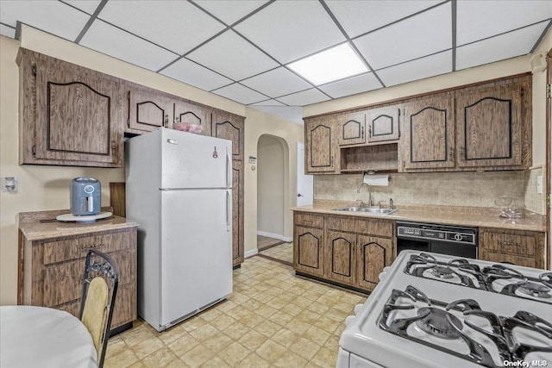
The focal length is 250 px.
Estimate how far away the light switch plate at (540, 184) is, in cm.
204.7
